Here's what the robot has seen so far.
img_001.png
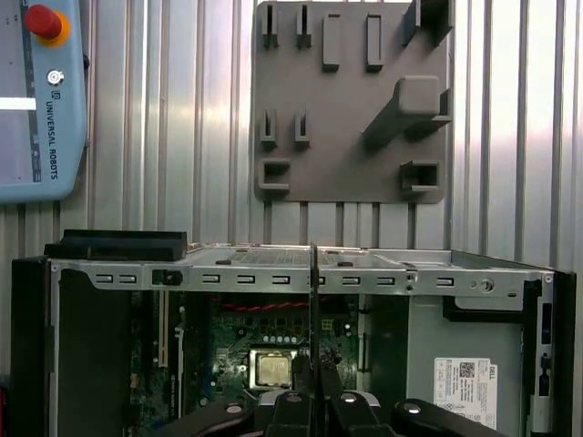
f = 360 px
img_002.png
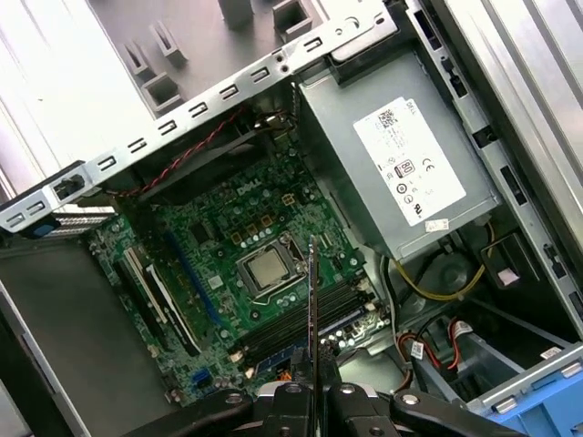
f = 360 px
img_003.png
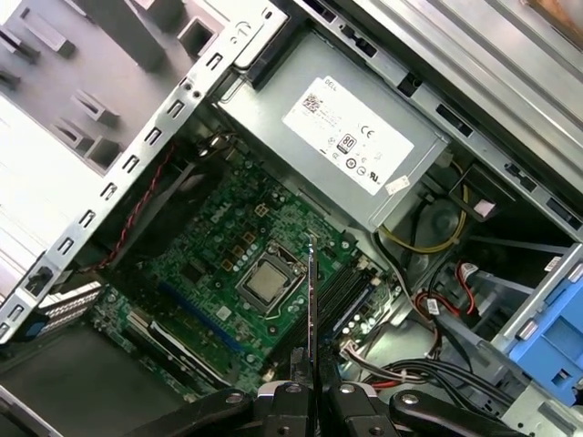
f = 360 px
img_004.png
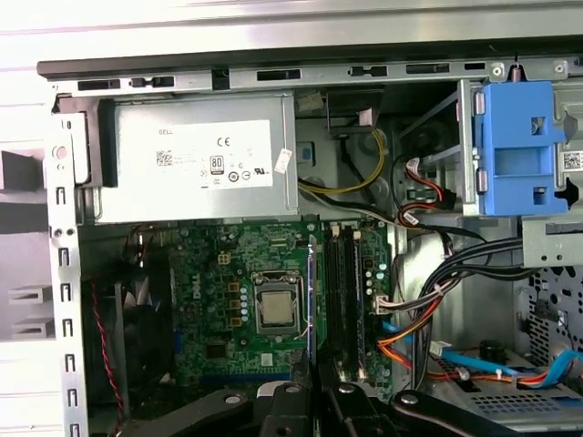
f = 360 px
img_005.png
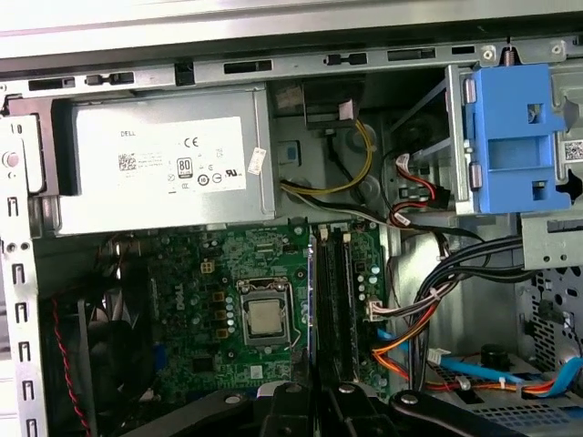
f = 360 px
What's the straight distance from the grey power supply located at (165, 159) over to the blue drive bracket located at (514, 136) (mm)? approximately 198 mm
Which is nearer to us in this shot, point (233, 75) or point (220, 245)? point (233, 75)
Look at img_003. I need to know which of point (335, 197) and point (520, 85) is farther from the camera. point (520, 85)
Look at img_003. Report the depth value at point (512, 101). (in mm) approximately 386 mm
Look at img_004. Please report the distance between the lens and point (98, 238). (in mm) approximately 249 mm
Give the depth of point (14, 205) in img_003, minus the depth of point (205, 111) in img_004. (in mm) 164 mm
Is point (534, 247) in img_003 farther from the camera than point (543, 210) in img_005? yes
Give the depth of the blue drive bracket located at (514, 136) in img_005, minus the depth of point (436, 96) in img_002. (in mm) -37 mm
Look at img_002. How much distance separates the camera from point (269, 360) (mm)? approximately 369 mm
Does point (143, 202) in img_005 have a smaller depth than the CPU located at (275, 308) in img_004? yes
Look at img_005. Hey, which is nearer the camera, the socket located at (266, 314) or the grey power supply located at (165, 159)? the grey power supply
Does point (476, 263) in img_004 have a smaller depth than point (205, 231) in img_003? yes
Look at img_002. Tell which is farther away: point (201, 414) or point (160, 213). point (160, 213)
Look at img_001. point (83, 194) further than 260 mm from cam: yes
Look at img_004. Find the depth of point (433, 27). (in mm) approximately 216 mm
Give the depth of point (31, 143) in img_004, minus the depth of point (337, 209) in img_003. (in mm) 134 mm
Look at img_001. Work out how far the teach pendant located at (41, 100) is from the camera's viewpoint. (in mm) approximately 364 mm
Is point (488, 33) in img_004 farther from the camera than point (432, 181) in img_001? no
